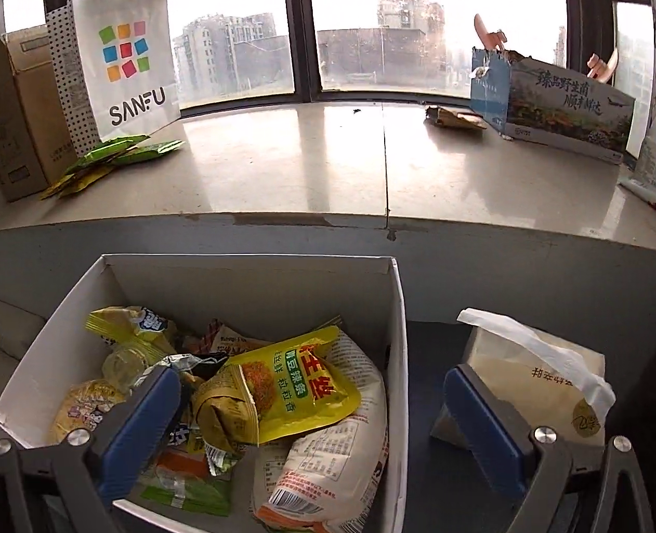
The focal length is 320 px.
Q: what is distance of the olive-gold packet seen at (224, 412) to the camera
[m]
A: 0.166
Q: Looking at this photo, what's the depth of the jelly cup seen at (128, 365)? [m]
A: 0.236
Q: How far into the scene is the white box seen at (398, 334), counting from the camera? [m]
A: 0.189
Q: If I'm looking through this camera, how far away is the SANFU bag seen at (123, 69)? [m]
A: 0.515
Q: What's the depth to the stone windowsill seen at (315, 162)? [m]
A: 0.377
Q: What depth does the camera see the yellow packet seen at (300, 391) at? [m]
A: 0.198
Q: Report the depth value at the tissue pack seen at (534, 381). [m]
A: 0.182
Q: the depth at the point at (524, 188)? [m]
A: 0.315
